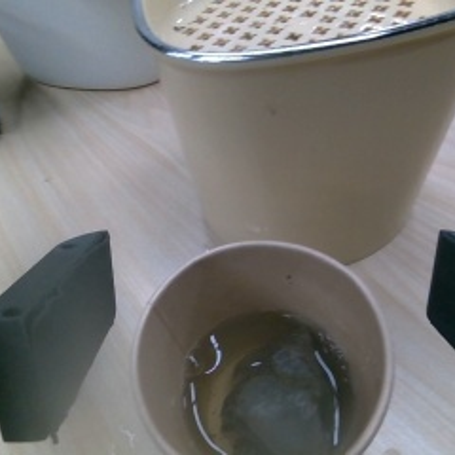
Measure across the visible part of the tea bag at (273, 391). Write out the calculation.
Physical size ≈ 3.6 cm
Edges: (230, 391), (334, 391)
Apparent size = 334 − 230 = 104 px
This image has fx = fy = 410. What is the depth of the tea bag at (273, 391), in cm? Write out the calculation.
Depth = focal length × physical size ÷ apparent size = 410 × 3.6 ÷ 104 = 14.2 cm
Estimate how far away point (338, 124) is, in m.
0.148
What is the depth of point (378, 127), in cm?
15.3
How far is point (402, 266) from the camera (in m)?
0.220
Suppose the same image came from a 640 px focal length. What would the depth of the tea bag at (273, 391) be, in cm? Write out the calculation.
Depth = focal length × physical size ÷ apparent size = 640 × 3.6 ÷ 104 = 22.2 cm
